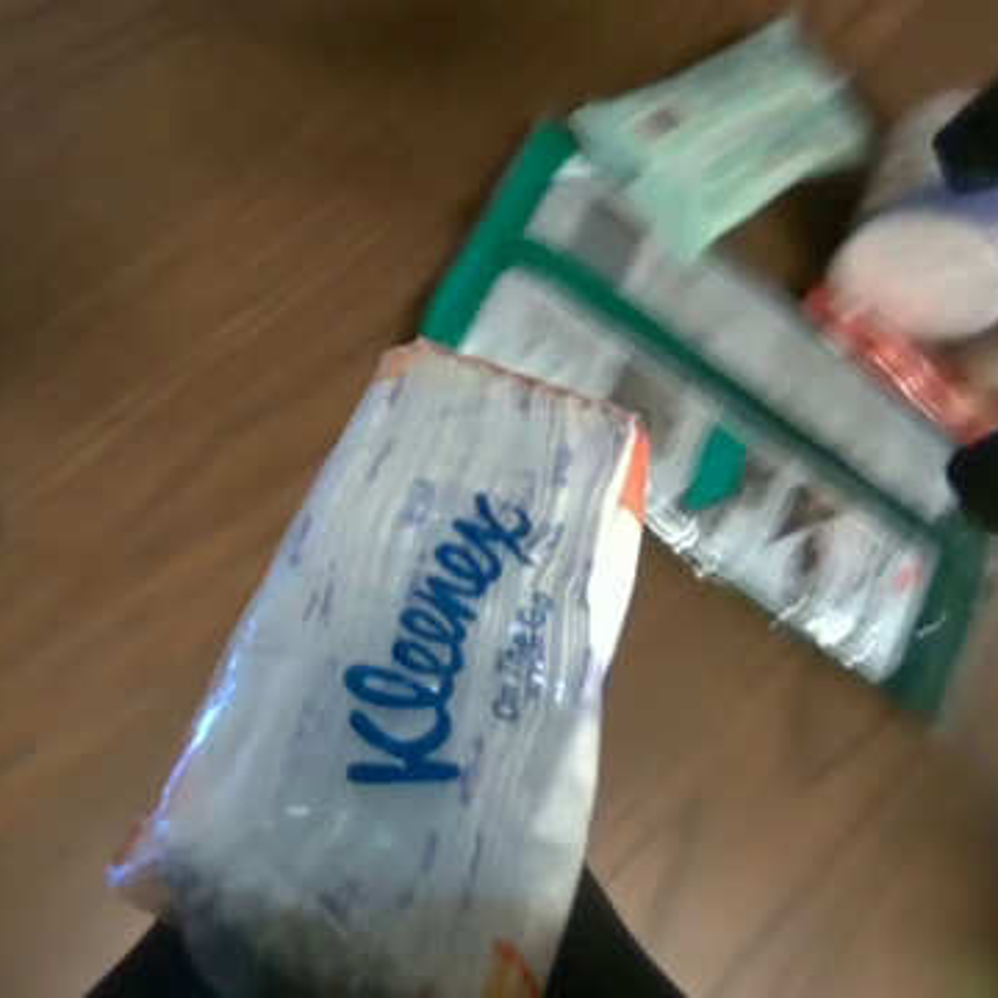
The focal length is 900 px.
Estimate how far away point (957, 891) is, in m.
0.404
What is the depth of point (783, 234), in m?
0.438
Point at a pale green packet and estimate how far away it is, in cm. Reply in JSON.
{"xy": [702, 142], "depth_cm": 40.2}
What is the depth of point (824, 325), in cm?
42.3
